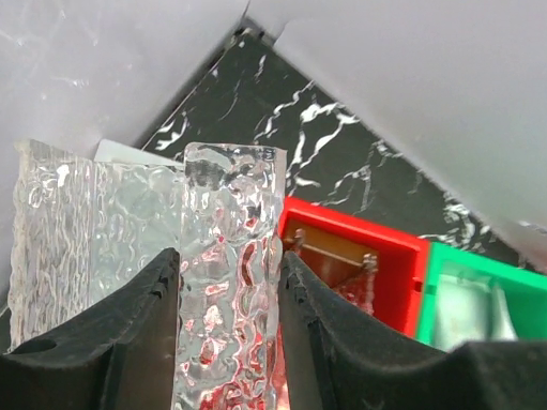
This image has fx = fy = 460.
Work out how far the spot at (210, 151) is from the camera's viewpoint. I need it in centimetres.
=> 13.3 centimetres
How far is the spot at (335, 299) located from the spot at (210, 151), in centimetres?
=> 5.8 centimetres
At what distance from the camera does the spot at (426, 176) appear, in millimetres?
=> 447 millimetres
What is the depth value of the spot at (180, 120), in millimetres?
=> 387 millimetres
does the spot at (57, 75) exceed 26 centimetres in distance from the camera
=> no
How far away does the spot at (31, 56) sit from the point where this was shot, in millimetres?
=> 156 millimetres
